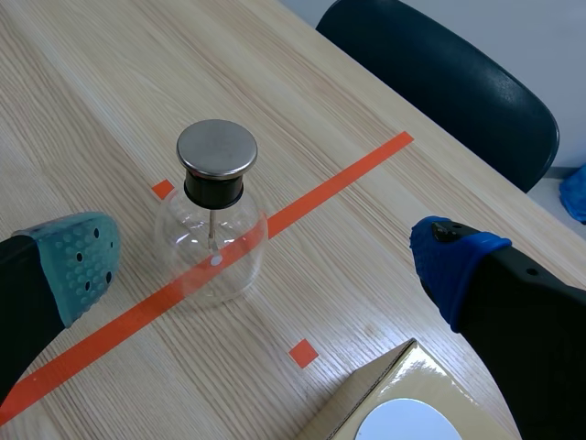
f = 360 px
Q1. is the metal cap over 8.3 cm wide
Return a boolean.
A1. False

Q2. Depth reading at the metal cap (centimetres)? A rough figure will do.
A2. 22 cm.

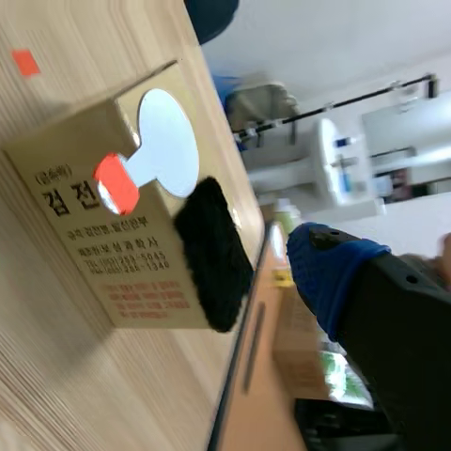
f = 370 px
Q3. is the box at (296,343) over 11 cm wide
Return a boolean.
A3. False

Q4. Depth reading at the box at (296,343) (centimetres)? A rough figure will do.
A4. 64 cm.

